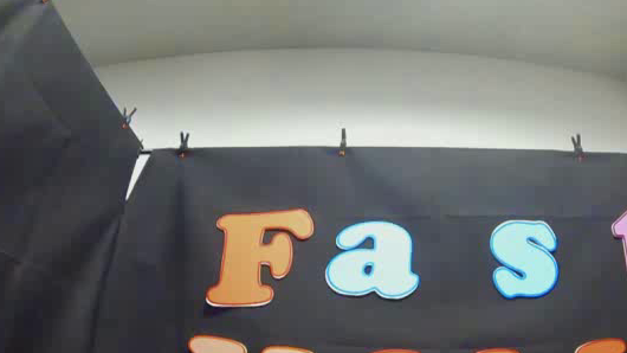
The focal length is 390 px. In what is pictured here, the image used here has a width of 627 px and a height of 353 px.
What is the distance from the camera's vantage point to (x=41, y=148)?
1.987 ft

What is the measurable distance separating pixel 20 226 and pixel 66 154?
20.9 cm

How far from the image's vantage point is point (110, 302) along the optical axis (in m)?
0.748

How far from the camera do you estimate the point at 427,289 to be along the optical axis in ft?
2.376

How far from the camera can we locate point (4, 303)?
475 millimetres

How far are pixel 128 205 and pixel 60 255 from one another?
0.257 m

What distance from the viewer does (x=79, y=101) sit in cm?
70.9

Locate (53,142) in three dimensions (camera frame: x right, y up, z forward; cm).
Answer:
(-52.8, 8.7, 64.1)

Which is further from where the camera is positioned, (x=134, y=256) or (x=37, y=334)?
(x=134, y=256)

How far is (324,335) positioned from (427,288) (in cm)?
23.8

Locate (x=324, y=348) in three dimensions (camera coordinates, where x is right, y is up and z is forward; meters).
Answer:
(0.024, -0.388, 0.683)

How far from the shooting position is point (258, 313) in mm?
734

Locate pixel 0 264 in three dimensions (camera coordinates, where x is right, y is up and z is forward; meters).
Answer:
(-0.557, -0.167, 0.486)

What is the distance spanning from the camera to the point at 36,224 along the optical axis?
0.587 meters

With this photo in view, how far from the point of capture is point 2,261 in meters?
0.493

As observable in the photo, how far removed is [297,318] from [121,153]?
2.052ft

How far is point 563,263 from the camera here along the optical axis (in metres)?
0.696

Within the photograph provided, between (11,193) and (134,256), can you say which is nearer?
(11,193)

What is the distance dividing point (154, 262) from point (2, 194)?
40.2 cm

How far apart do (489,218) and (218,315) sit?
652mm
